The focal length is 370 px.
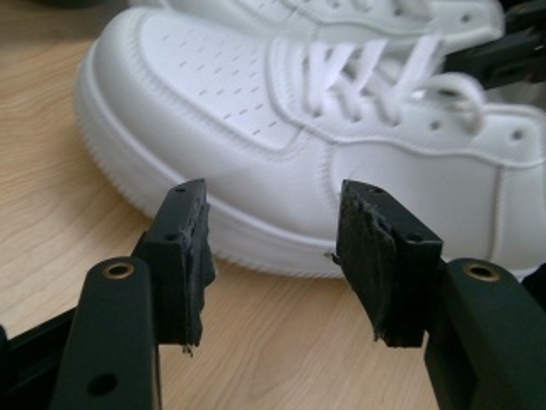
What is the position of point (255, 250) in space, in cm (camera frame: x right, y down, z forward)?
(-0.8, 2.0, 16.7)

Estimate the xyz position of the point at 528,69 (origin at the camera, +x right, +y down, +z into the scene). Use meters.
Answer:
(0.124, -0.067, 0.193)

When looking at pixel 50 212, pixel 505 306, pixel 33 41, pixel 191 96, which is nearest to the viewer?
pixel 505 306

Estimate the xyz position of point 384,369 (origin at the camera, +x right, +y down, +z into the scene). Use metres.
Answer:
(0.066, 0.098, 0.228)

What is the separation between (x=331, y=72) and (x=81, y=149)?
0.131 metres

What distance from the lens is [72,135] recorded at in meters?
0.186

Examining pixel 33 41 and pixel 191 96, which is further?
pixel 33 41

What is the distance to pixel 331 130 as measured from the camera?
15.4 cm

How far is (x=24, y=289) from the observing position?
143 millimetres

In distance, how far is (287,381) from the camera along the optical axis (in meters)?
0.189

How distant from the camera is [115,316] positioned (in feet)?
0.190

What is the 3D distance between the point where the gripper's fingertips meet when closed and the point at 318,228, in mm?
53

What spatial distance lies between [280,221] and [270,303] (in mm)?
68

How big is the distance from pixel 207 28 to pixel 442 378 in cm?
15.9

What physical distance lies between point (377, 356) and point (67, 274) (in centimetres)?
18.1

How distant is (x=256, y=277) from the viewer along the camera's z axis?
0.682ft

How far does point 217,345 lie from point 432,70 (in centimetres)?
16.4

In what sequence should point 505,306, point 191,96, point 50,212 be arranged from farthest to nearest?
1. point 50,212
2. point 191,96
3. point 505,306

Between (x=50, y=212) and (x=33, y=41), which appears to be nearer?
(x=50, y=212)

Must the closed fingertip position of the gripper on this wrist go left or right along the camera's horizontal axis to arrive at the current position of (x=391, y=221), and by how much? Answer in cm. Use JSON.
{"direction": "right", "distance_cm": 2.7}

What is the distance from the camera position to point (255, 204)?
0.152m

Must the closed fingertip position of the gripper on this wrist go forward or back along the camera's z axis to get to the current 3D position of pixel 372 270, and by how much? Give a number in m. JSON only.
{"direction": "back", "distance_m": 0.024}

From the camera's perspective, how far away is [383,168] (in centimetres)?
16.0

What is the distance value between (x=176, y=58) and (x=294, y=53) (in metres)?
0.052

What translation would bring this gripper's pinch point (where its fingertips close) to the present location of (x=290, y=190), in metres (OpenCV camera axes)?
(0.008, -0.008, 0.040)

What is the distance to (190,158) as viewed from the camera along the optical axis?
14.3 centimetres
